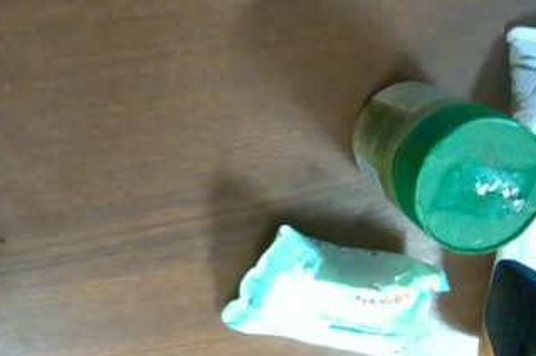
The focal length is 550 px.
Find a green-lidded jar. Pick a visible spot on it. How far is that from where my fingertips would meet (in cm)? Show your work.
Where the fingertips would meet: pixel (216, 294), depth ~ 9.5 cm
Green-lidded jar: pixel (452, 160), depth ~ 23.9 cm
Forward = object depth - fingertip depth = 23.9 - 9.5 = 14.4 cm
Right of the fingertips ~ 10.2 cm
Down from the fingertips ~ -0.8 cm
Total distance = sqrt(forward**2 + right**2 + down**2) = sqrt(14.4**2 + 10.2**2 + (-0.8)**2) = 17.7 cm
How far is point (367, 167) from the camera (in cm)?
30.2
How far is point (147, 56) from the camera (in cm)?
29.9
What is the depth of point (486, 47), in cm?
31.7
